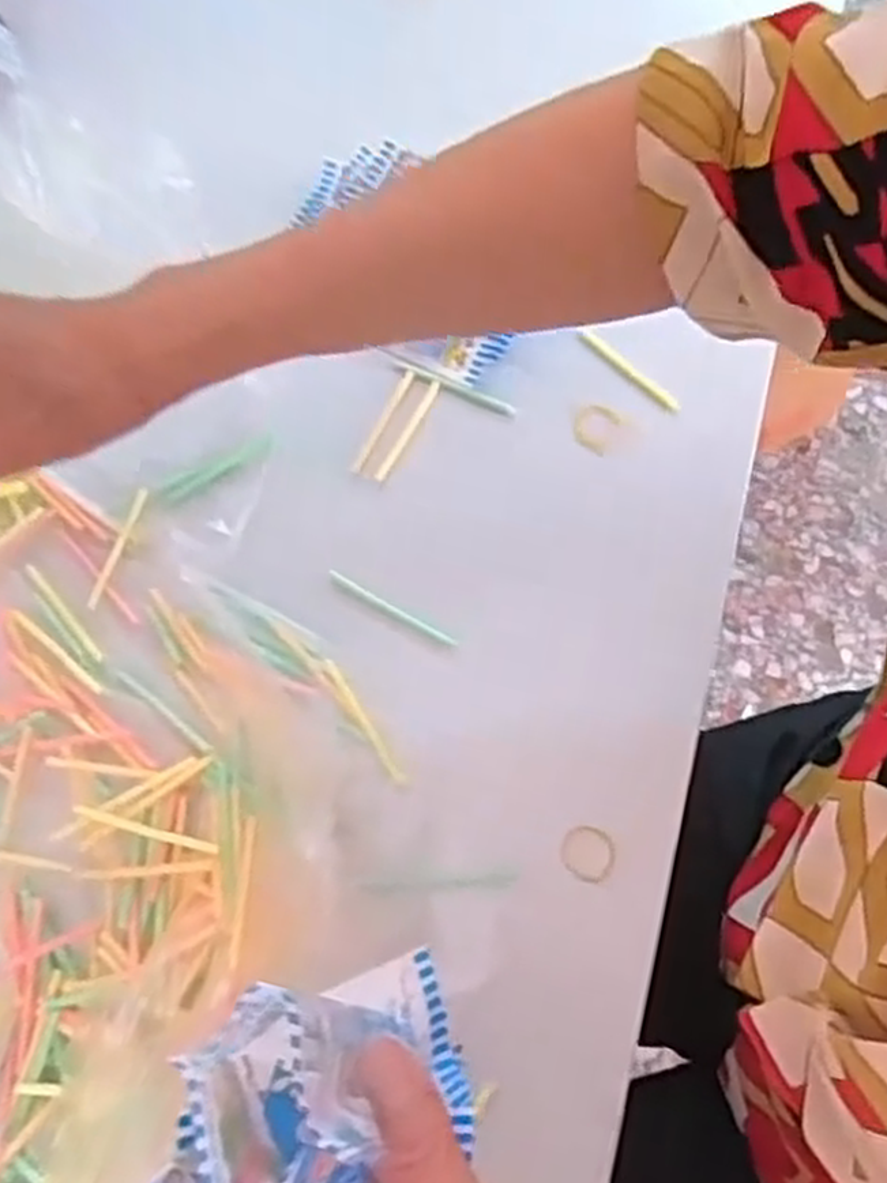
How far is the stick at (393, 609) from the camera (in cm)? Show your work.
Edge pixels: (328, 576), (455, 647)
Real span ≈ 6.2 cm
Span in pixels = √((455 - 328)² + (647 - 576)²) = 145 px
Focal length ≈ 1040 px
Distance from the camera = focal length × real span / span in pixels = 1040 × 6.2 / 145 = 44.5 cm
